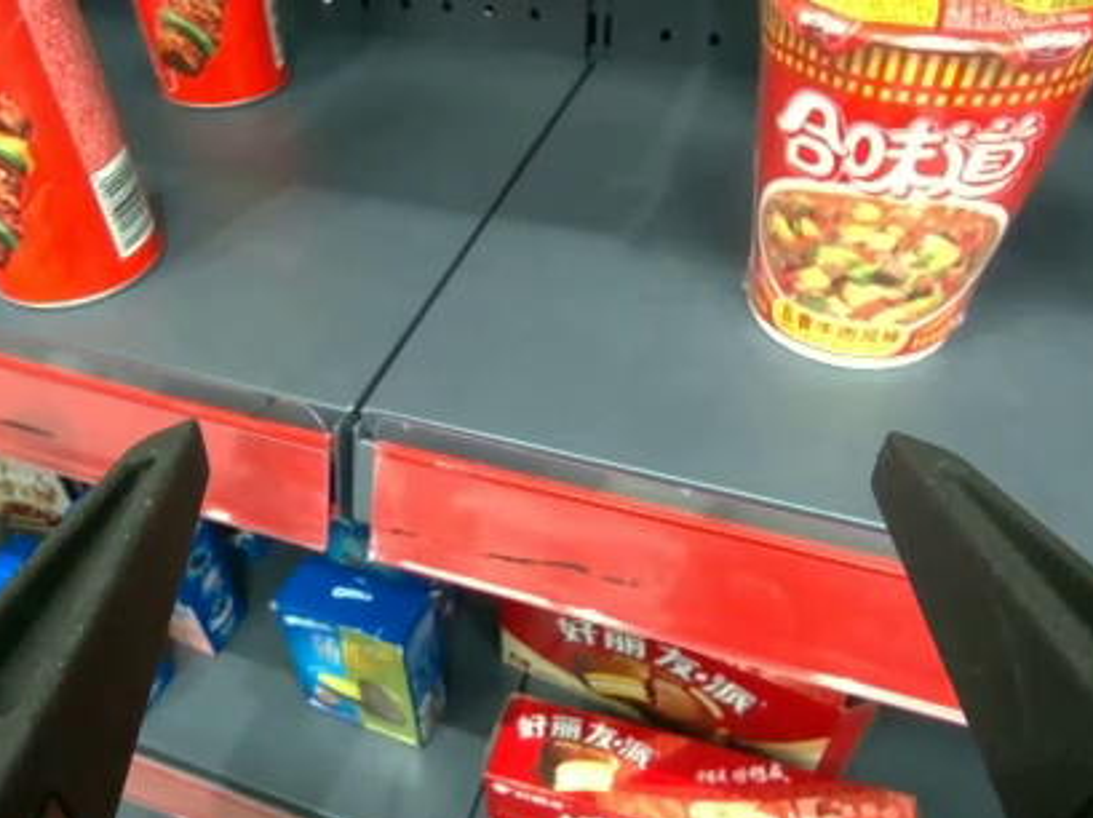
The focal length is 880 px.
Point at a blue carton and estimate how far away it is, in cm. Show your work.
Pixel: (370, 656)
Edges: (276, 615), (446, 672)
Apparent size = √((446 − 276)² + (672 − 615)²) = 179 px
Real size ≈ 13.4 cm
Depth = focal length × real size ÷ apparent size = 880 × 13.4 ÷ 179 = 65.9 cm
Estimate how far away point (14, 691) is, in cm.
8.0
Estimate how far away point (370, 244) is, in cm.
35.8
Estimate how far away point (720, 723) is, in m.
0.61
